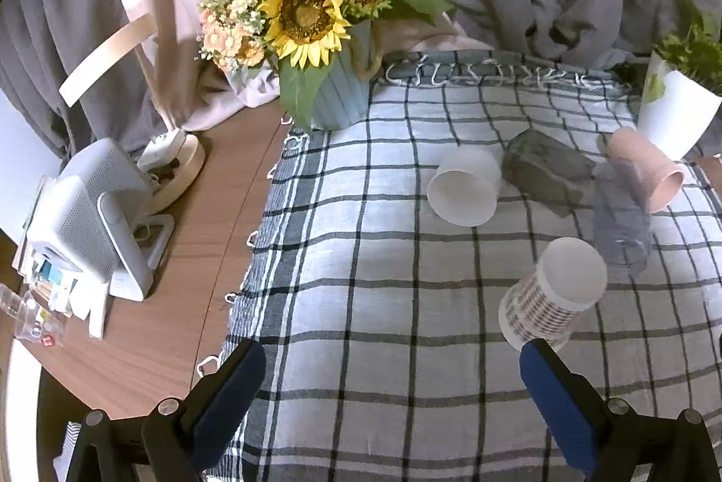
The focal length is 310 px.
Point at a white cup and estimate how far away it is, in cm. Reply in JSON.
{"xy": [465, 187], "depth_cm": 28.4}
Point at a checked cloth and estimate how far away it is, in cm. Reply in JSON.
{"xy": [392, 406], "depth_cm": 23.8}
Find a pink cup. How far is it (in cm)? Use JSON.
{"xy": [639, 152], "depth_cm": 28.5}
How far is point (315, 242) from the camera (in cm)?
33.2
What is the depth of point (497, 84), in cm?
46.6
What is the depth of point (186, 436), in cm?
5.5
